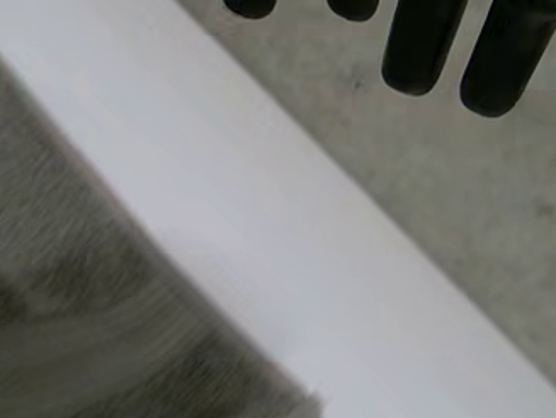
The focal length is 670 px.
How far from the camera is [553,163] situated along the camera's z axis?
1.938 feet

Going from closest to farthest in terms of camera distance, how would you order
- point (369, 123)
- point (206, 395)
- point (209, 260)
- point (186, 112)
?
point (206, 395)
point (209, 260)
point (186, 112)
point (369, 123)

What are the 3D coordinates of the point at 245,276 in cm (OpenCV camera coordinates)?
(-2.0, 4.0, 40.1)

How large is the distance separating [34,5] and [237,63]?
23.9cm

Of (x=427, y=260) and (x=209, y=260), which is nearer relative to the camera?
(x=209, y=260)

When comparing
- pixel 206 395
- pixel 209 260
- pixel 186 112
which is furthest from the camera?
pixel 186 112

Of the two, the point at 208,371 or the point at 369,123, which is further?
the point at 369,123

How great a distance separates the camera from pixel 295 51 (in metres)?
0.649

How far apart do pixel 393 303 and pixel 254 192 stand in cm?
13.7

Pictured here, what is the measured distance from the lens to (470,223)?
0.627 m

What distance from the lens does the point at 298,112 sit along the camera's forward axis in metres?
0.661

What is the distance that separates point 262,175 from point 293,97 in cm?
16.2

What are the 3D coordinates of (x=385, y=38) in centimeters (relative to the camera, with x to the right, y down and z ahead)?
(9.7, -15.5, 61.8)

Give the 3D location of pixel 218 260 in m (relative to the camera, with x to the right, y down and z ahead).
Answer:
(-0.035, 0.031, 0.394)

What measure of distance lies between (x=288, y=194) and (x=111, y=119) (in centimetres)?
15.9

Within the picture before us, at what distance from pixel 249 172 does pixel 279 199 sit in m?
0.031

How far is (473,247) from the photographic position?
2.069 feet

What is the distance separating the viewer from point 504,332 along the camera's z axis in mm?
636

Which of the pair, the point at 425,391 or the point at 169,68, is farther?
the point at 169,68

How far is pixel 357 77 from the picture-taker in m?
0.634

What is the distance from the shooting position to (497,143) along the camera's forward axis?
60.4 cm

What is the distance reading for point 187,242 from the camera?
1.273 ft

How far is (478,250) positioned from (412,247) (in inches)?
2.35
